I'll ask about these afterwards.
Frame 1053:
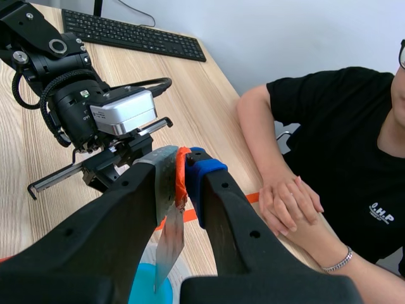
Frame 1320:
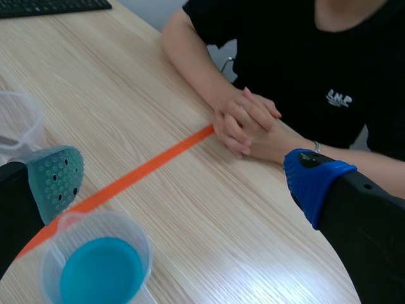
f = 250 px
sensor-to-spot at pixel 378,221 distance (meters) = 0.066
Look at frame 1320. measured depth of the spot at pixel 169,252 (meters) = 0.320
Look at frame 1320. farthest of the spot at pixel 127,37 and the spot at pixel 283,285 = spot at pixel 127,37
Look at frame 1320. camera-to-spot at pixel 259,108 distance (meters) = 0.423
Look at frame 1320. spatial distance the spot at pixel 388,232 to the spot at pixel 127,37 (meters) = 0.687
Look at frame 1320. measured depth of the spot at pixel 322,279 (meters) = 0.345
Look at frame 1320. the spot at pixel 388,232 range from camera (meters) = 0.063
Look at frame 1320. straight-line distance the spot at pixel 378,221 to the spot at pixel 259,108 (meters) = 0.371
